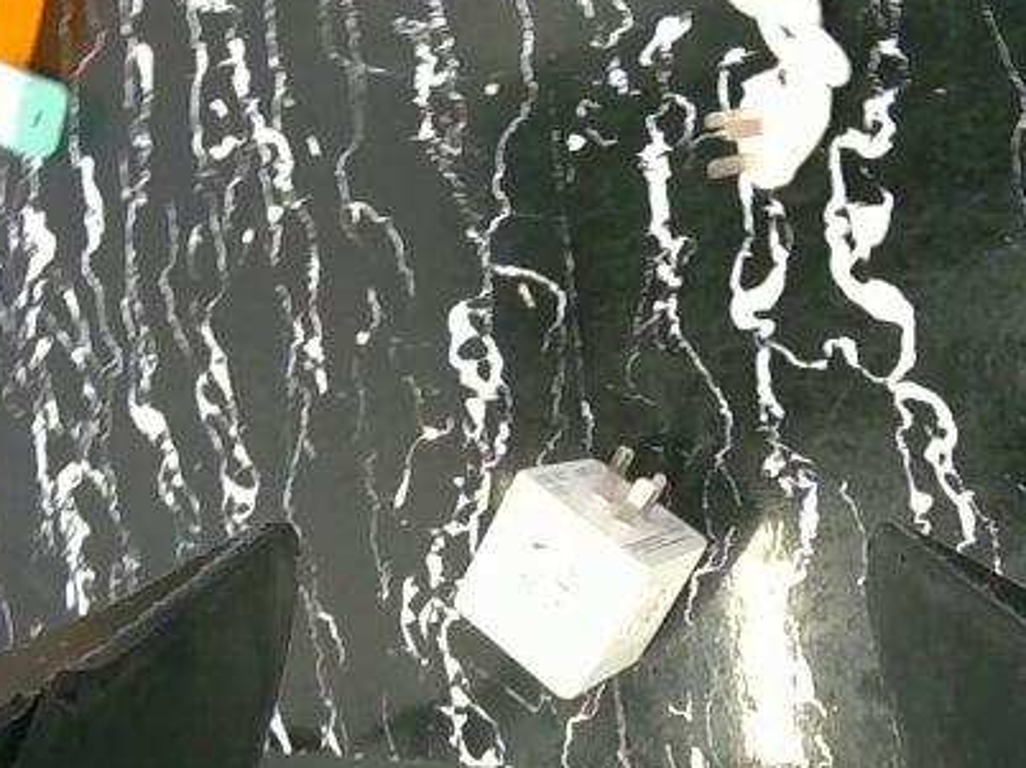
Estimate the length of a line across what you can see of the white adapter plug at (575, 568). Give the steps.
Physical span ≈ 8.1 cm
Endpoints: (506, 650), (653, 477)
Apparent span = √((653 - 506)² + (650 - 477)²) = 227 px
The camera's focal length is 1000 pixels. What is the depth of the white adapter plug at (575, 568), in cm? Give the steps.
Distance = focal length · physical span / apparent span = 1000 · 8.1 / 227 = 35.7 cm
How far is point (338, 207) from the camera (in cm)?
46.5
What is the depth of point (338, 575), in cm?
47.6
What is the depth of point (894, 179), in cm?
34.2
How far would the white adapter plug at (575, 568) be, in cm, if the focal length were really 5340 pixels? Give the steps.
Distance = focal length · physical span / apparent span = 5340 · 8.1 / 227 = 190.5 cm
